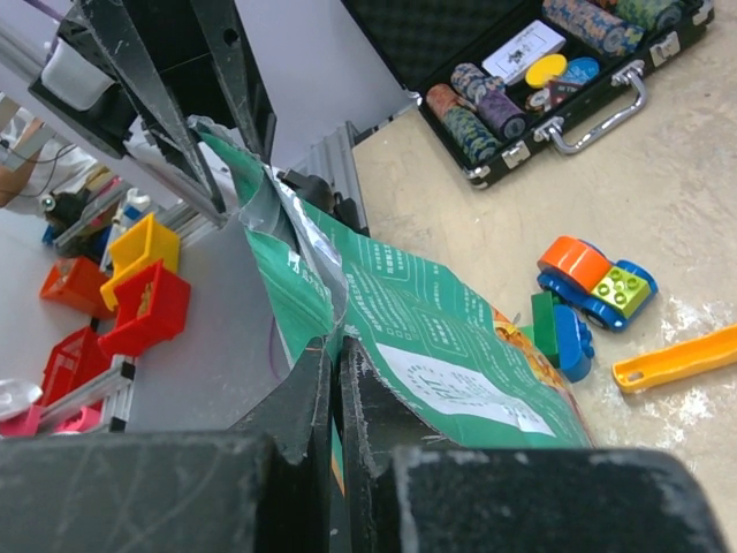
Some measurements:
- What's the camera's distance to the toy car at (595, 280) in m? Leave out the unit. Answer "n/a" if you can't see it.
= 0.447
